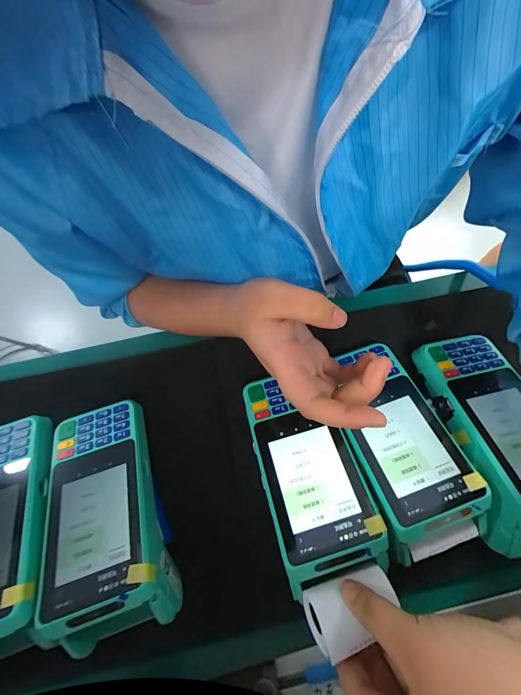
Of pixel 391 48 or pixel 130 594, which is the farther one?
pixel 130 594

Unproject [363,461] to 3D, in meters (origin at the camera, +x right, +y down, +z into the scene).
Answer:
(0.080, 0.089, 0.217)

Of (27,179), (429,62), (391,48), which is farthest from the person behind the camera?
(27,179)

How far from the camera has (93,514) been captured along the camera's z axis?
21.1cm

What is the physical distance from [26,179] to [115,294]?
15.1cm

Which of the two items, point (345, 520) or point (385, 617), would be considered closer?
point (385, 617)

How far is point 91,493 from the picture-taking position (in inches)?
8.61

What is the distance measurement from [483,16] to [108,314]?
376 millimetres

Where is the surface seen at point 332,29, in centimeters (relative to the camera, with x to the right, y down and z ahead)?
(3.1, -13.8, 12.1)

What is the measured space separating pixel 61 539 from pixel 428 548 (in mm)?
269

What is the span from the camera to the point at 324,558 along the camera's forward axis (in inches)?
7.42

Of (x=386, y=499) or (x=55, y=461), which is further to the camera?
(x=55, y=461)

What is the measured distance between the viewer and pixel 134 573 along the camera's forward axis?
0.185 m

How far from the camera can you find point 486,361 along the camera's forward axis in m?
0.254

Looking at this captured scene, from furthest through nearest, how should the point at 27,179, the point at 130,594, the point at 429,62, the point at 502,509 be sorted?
the point at 502,509, the point at 130,594, the point at 27,179, the point at 429,62

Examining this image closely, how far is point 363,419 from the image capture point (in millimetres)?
152

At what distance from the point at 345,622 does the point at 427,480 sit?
10.7 centimetres

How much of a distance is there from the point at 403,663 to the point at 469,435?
15.4 centimetres

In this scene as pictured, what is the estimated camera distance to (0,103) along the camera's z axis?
12.4 centimetres

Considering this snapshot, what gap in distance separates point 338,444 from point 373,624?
4.07 inches

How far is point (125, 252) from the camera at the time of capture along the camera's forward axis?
0.709 ft

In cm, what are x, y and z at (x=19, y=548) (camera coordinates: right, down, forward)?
(-17.1, 14.2, 19.7)

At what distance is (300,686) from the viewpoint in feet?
0.735
